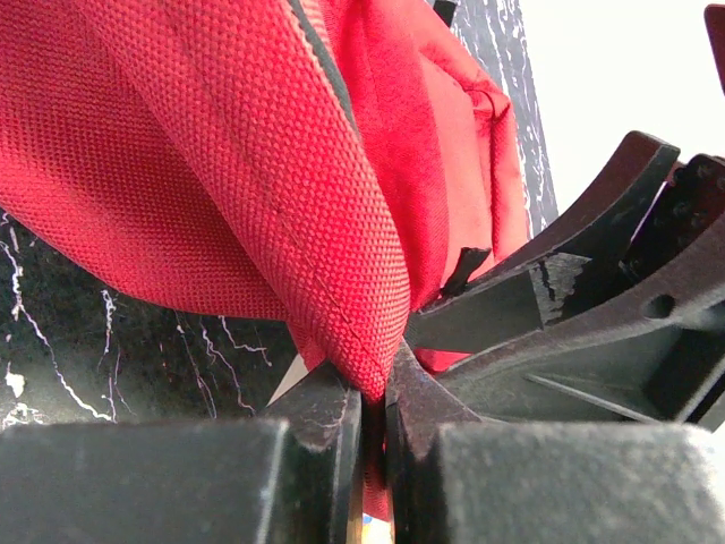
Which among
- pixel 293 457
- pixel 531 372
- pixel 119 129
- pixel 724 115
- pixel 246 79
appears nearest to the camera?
pixel 293 457

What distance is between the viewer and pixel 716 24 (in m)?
0.167

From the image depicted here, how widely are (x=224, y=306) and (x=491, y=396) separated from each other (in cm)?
9.0

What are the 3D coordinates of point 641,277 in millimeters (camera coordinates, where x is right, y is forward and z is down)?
(106, 181, 2)

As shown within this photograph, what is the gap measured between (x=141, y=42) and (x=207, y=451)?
70mm

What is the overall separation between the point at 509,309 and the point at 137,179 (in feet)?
0.445

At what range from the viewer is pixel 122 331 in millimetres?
221

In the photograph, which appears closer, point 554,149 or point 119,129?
point 119,129

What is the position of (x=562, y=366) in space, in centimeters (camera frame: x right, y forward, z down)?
(6.6, 15.7, 3.1)

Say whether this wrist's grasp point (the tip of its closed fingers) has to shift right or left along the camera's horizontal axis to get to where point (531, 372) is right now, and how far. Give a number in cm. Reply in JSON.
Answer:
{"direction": "right", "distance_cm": 5.2}

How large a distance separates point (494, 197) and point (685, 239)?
19.7 centimetres

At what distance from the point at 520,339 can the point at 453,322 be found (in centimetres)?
3.6

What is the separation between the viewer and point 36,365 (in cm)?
19.5

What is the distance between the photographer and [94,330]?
8.37 inches

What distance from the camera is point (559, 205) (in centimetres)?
70.6

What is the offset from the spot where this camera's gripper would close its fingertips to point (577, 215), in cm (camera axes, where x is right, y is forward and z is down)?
(7.9, 3.5, -4.1)

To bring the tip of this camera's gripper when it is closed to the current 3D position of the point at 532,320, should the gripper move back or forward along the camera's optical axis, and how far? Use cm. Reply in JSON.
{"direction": "forward", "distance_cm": 4.2}

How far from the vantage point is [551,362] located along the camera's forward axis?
15.6cm

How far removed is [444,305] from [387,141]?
0.108m

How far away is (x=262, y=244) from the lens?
0.091 metres

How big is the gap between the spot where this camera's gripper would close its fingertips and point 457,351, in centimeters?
5.9

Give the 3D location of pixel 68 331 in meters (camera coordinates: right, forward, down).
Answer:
(-0.121, 0.204, 0.024)

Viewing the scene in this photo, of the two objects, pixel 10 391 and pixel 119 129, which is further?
pixel 10 391

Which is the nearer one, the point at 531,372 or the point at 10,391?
the point at 531,372

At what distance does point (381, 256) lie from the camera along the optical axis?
0.092 metres

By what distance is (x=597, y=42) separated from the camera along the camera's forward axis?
625 millimetres

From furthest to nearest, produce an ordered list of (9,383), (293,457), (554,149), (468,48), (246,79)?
(554,149) → (468,48) → (9,383) → (246,79) → (293,457)
